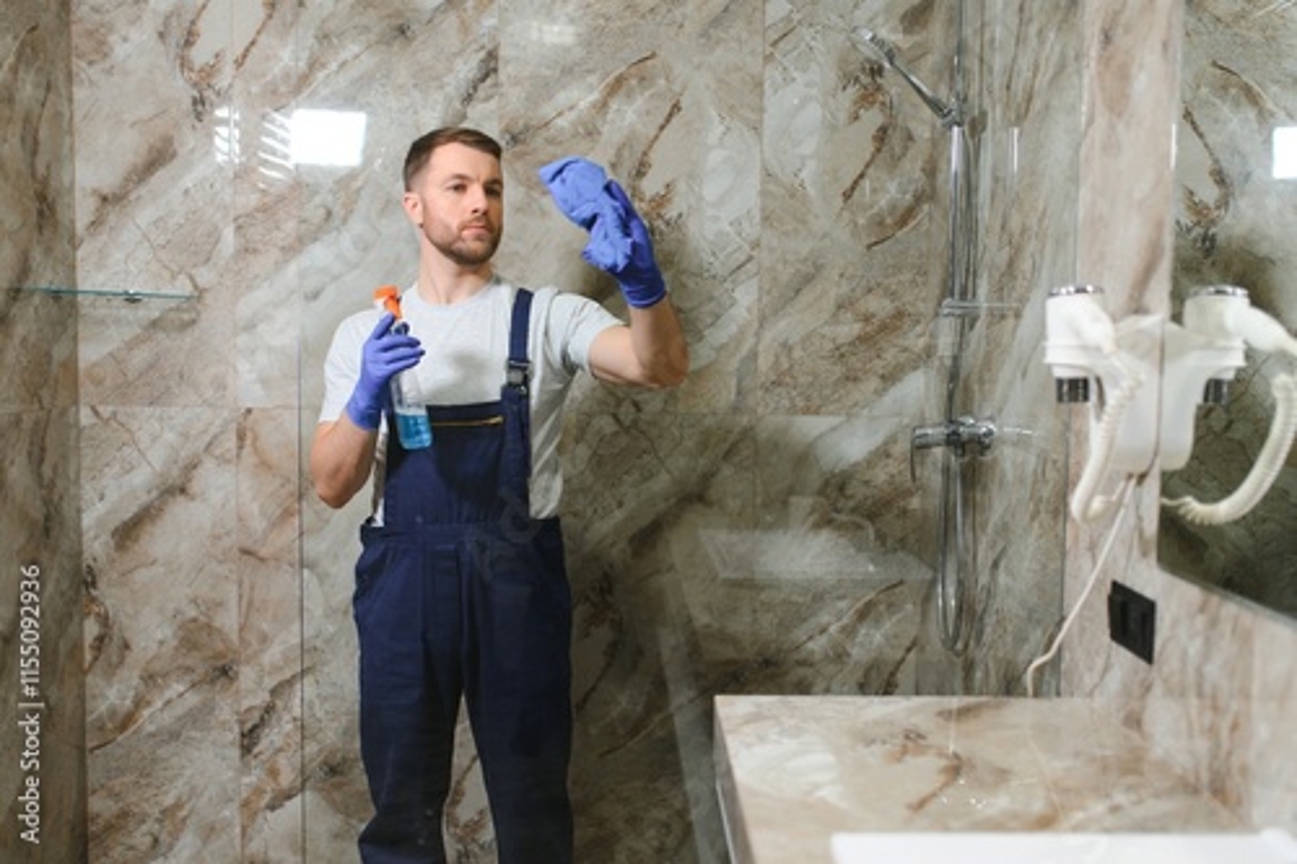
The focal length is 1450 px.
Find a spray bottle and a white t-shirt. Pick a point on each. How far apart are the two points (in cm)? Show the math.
Spray bottle: pixel (405, 382), depth ~ 236.0 cm
White t-shirt: pixel (481, 364), depth ~ 235.0 cm
Offset in the image plane ~ 12.7 cm
Depth offset = 236.0 - 235.0 = 1.0 cm
Distance = sqrt(offset in the image plane**2 + depth offset**2) = sqrt(12.7**2 + 1.0**2) = 12.7 cm
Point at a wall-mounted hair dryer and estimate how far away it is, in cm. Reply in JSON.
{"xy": [1106, 385], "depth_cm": 185.5}
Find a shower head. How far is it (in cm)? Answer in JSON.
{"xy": [911, 79], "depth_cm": 237.3}
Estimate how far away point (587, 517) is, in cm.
247.5
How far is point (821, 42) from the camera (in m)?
2.389
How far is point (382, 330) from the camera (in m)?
2.357
